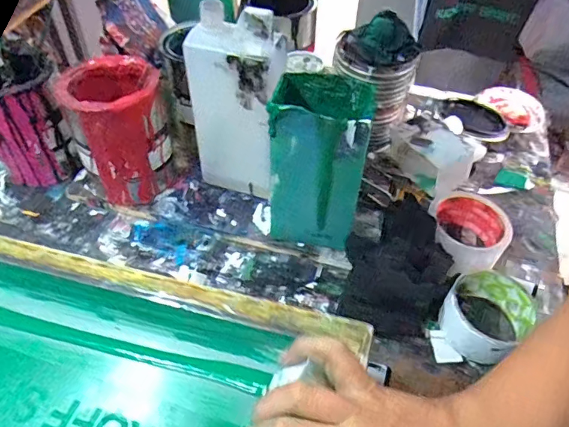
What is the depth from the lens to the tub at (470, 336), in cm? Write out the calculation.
Edges: (512, 277), (485, 365)
True size parallel to the image plane ≈ 9.3 cm
Apparent size = sqrt((512 - 485)^2 + (365 - 277)^2) = 92 px
Focal length ≈ 460 px
Depth = focal length * true size / apparent size = 460 * 9.3 / 92 = 46.5 cm
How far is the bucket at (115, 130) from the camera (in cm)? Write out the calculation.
Edges: (81, 62), (152, 201)
True size parallel to the image plane ≈ 18.8 cm
Apparent size = sqrt((152 - 81)^2 + (201 - 62)^2) = 156 px
Depth = focal length * true size / apparent size = 460 * 18.8 / 156 = 55.4 cm
